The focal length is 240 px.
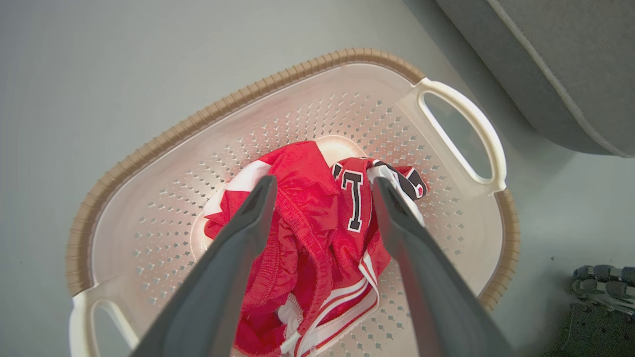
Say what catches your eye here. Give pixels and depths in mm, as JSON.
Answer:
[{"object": "basket", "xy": [198, 124], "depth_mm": 165}, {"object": "red clothing", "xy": [307, 208], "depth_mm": 209}]

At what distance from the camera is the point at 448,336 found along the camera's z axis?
52 millimetres

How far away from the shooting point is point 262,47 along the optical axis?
33.2 centimetres

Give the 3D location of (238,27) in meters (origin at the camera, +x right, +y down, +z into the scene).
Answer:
(-0.108, -0.198, 0.331)

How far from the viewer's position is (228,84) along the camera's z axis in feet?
1.03

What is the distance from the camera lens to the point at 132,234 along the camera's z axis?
177 mm

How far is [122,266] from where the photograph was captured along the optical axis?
0.537ft

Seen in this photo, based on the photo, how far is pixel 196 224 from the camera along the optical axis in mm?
272

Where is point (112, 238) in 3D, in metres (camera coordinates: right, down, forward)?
(-0.137, 0.046, 0.158)

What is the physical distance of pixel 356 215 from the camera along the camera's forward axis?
22.3cm

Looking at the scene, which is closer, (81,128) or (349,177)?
(349,177)

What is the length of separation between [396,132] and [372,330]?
19.1 cm

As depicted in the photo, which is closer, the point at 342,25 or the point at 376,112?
the point at 376,112

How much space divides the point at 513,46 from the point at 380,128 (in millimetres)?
235

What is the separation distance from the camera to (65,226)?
0.26m

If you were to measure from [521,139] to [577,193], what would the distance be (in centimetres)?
14.4

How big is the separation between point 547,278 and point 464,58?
14.84 inches
